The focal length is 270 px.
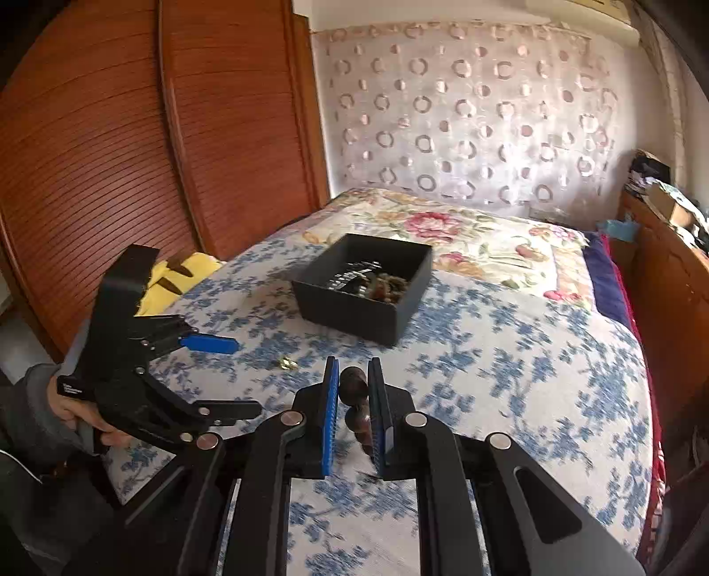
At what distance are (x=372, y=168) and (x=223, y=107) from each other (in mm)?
1549

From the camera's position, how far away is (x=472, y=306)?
31.4 centimetres

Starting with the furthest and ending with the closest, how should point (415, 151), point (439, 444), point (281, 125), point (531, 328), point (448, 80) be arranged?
point (415, 151)
point (448, 80)
point (281, 125)
point (531, 328)
point (439, 444)

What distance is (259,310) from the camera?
1.173 feet

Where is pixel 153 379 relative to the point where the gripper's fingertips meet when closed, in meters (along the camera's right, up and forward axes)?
(-0.147, -0.023, 0.025)

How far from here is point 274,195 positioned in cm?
121.1

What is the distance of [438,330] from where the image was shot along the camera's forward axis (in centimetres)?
29.2

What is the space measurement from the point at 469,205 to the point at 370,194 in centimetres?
96.9

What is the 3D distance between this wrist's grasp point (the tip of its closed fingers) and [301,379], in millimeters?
148

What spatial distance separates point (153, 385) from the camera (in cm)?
14.7

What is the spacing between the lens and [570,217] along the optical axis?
1.476 metres

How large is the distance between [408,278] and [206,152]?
3.080ft

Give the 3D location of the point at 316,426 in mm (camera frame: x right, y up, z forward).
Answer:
(-12, -40, 78)

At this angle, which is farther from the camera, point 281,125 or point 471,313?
point 281,125

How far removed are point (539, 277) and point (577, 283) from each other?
6.79 inches

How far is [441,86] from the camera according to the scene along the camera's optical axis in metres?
1.453

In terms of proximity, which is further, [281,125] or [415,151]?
[415,151]

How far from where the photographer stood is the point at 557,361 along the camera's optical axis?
22.8 centimetres

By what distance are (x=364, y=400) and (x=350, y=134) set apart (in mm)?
2405

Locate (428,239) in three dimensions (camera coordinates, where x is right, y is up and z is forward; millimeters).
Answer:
(309, 244, 1072)

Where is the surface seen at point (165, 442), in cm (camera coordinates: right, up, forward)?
(-11.6, -8.8, 12.1)

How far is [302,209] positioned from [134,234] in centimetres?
90.5

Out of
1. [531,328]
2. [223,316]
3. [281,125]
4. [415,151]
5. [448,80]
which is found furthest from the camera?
[415,151]

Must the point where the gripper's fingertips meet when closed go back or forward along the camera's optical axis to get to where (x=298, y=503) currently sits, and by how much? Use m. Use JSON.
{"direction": "forward", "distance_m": 0.034}

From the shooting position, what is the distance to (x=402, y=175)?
2.059 m

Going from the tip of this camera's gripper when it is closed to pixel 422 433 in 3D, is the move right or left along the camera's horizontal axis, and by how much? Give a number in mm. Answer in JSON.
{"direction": "right", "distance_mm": 19}

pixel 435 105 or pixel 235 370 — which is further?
pixel 435 105
